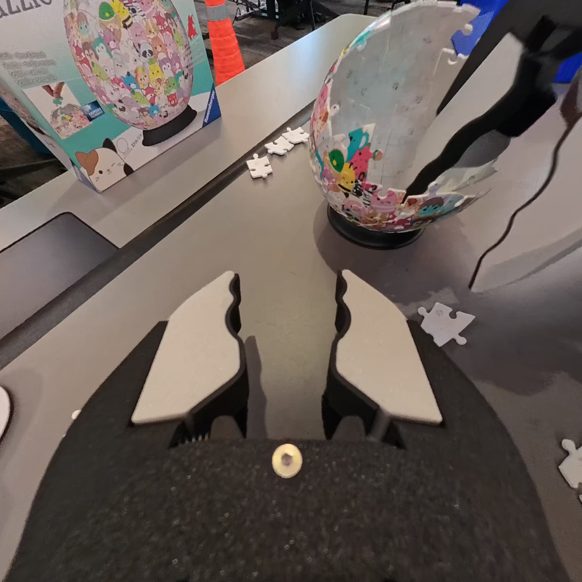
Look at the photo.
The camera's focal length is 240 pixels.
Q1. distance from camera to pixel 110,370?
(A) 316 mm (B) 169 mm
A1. B

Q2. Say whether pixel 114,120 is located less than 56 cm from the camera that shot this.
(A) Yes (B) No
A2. A

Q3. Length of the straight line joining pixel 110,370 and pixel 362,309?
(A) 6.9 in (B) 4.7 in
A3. A

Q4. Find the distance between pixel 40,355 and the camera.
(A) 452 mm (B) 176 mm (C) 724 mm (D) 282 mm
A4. B

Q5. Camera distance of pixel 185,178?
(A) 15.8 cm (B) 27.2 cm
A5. B

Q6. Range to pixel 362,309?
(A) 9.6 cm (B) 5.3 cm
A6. A

